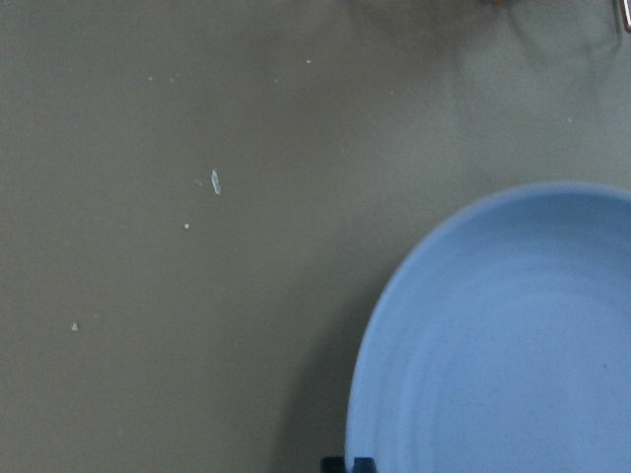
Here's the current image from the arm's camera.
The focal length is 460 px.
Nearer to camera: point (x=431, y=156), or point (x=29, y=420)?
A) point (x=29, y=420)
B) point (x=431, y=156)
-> A
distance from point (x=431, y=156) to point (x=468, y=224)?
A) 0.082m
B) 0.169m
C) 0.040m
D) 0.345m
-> C
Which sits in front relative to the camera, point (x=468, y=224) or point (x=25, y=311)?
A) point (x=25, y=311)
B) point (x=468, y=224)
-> A
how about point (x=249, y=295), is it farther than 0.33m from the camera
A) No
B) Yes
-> A
